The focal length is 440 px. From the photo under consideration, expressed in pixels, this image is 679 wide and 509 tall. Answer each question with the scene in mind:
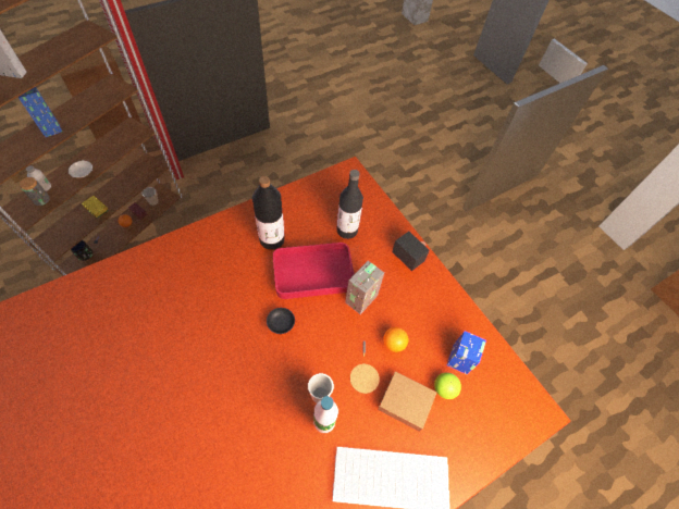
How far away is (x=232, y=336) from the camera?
1352mm

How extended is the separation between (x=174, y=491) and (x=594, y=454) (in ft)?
6.400

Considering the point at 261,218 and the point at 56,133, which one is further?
the point at 56,133

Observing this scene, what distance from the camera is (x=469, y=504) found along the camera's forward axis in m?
1.974

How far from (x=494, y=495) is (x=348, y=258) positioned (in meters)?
1.363

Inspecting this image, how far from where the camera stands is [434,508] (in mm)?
1131

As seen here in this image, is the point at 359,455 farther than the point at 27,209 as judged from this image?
No

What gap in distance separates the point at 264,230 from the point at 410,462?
805 mm

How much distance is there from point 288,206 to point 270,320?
457 millimetres

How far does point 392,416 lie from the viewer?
1.240m

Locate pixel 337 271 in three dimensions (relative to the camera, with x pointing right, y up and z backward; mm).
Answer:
(-6, -57, -1490)

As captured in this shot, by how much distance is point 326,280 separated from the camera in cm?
147.0

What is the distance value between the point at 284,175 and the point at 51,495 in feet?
7.070

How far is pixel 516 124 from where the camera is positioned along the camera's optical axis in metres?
2.256

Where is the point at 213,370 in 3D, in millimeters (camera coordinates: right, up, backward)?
(-370, -340, -1295)

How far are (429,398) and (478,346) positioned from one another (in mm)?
204

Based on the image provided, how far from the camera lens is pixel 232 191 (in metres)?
2.813

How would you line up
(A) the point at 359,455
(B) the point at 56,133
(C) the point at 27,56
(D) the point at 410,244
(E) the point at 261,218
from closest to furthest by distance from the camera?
(A) the point at 359,455 < (E) the point at 261,218 < (D) the point at 410,244 < (C) the point at 27,56 < (B) the point at 56,133

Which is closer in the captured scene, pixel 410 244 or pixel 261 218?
pixel 261 218

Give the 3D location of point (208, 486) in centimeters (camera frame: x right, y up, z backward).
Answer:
(-33.9, -60.0, -113.8)

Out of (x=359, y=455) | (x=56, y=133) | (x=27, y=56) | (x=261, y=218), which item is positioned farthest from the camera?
(x=56, y=133)

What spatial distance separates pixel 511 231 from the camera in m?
2.782

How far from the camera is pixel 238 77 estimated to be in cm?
267.0
